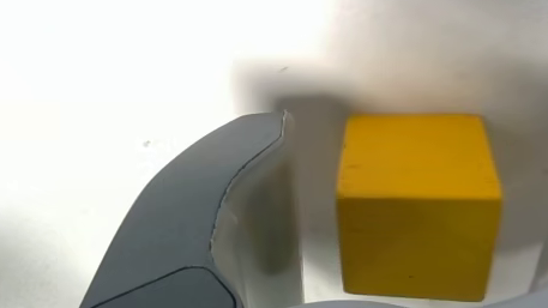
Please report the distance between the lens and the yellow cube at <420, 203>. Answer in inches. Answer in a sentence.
The camera is separated from the yellow cube at <420, 203> by 4 inches.
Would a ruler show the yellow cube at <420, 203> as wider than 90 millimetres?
Nope.
